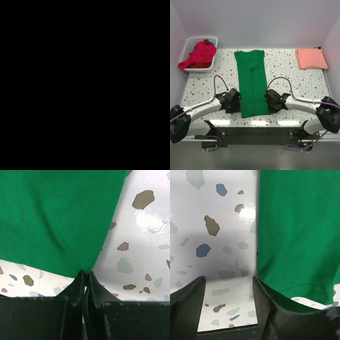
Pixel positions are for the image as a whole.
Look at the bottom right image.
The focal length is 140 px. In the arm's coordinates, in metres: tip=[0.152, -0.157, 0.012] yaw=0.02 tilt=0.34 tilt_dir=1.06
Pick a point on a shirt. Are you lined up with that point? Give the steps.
Shirt: at (297, 233)
Where the gripper would land: (227, 274)
Error right in the image ≈ 0.073 m
Error up in the image ≈ 0.045 m
Image right, in the arm's axes = (cos(yaw), sin(yaw)) = (cos(0.02), sin(0.02)) = (1.000, 0.020)
Image up, in the arm's axes = (-sin(yaw), cos(yaw)) = (-0.020, 1.000)
Move = error right × image right + error up × image up = 0.073 × (1.000, 0.020) + 0.045 × (-0.020, 1.000) = (0.072, 0.046) m
Target = tip + move = (0.152, -0.157) + (0.072, 0.046) = (0.224, -0.111) m
Distance to move = √(0.072² + 0.046²) = 0.085 m
Lined up (within 0.02 m)? 0.085 ≥ 0.02, so no
